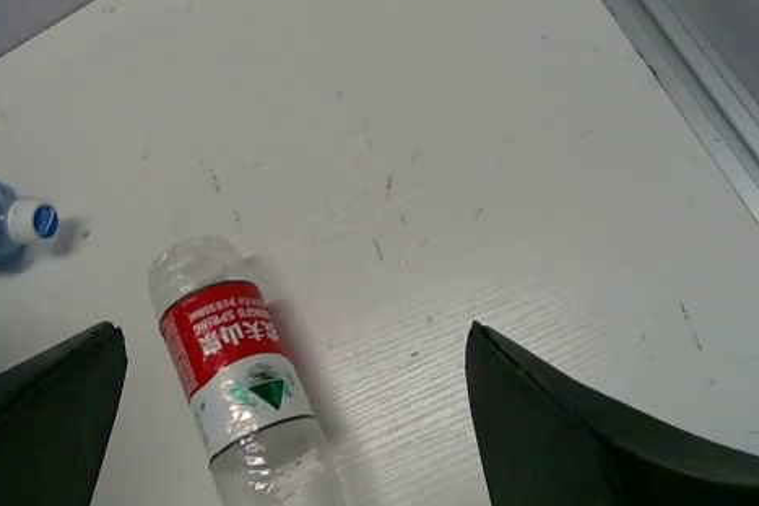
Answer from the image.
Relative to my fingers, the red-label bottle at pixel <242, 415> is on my left.
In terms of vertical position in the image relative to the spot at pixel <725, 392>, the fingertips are further up.
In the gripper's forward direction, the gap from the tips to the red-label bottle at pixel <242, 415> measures 7.0 centimetres.
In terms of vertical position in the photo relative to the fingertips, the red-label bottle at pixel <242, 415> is further down.
